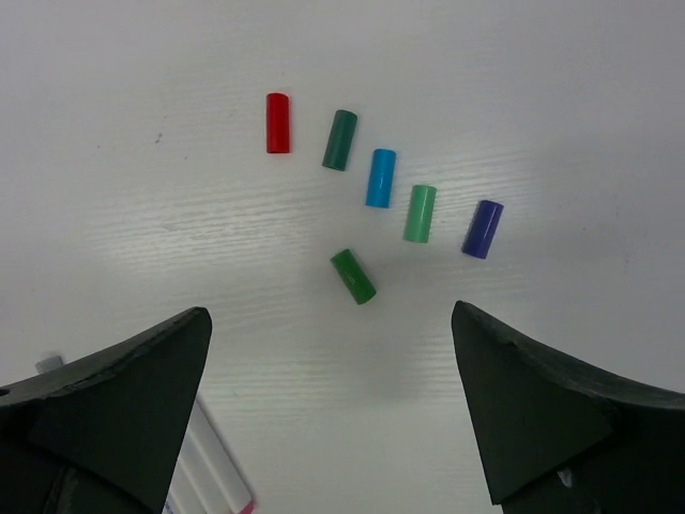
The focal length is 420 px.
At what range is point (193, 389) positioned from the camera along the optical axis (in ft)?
0.438

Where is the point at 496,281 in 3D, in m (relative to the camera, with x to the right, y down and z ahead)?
(0.083, 0.012, 0.231)

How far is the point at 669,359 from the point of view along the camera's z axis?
0.750 ft

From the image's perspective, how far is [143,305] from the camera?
24.8 cm

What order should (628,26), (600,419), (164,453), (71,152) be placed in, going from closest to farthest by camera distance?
(600,419)
(164,453)
(628,26)
(71,152)

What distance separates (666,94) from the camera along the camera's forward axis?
214 millimetres

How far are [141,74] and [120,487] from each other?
219 mm

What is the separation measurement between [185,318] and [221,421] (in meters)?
0.148

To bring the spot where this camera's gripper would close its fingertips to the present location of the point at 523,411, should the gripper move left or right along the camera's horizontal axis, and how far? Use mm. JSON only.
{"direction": "right", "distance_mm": 44}

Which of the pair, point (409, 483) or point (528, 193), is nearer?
point (528, 193)

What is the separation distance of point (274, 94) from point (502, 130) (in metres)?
0.122

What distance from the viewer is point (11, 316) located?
0.254m

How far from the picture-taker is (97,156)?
24.0 centimetres

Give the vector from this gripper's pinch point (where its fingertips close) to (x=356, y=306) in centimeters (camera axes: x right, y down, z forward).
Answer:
(1.2, 0.7, 8.9)

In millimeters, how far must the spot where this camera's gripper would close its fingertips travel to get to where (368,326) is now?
94

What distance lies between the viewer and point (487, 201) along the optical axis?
22.1cm

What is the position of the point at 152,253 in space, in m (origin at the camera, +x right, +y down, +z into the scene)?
(-0.111, -0.004, 0.244)

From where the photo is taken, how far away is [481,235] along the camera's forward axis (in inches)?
8.78

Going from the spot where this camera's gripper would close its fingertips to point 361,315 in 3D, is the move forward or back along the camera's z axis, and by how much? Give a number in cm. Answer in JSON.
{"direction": "forward", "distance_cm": 9.0}

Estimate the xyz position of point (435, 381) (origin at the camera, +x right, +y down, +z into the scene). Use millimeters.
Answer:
(51, 69, 240)

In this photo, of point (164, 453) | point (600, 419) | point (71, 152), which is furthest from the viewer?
point (71, 152)

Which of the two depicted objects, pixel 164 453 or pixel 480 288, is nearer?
pixel 164 453

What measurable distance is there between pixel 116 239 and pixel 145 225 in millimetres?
20

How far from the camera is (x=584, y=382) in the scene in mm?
78

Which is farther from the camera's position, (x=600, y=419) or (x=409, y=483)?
(x=409, y=483)

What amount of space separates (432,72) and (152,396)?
0.201m

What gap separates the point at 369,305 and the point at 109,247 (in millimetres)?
155
